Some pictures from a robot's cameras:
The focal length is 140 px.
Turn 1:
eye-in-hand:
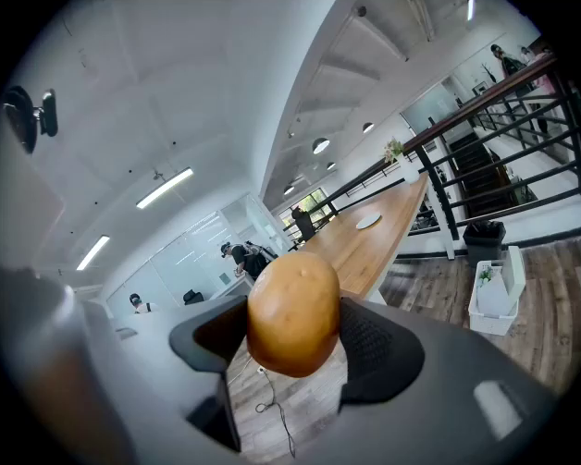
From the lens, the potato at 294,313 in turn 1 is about 0.07m away.
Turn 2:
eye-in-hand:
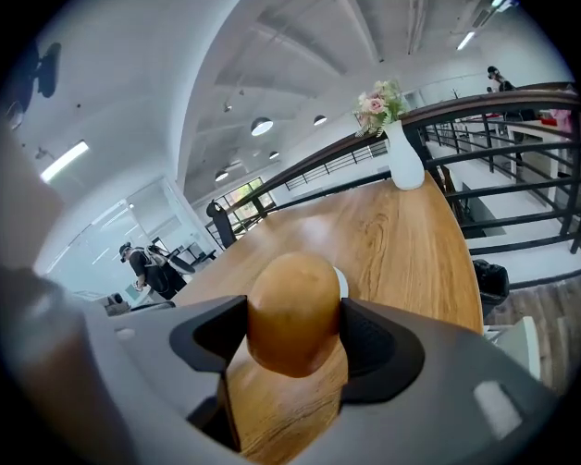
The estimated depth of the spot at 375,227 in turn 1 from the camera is 0.62m.
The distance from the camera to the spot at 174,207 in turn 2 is 2.57m.
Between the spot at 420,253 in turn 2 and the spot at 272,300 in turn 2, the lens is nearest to the spot at 272,300 in turn 2.
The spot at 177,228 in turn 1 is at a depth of 3.00m.
